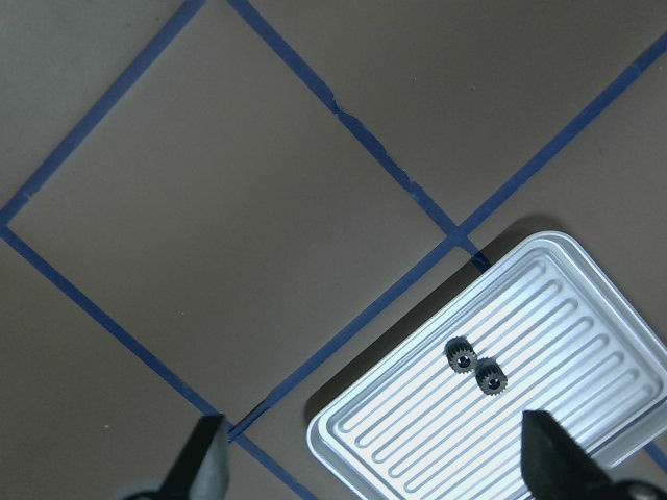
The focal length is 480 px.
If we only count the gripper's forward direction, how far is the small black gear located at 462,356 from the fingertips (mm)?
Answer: 202 mm.
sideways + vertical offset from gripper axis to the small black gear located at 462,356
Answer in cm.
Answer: Right by 8 cm, down by 5 cm.
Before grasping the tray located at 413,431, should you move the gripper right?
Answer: Yes.
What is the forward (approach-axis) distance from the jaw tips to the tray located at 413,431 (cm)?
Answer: 22 cm.
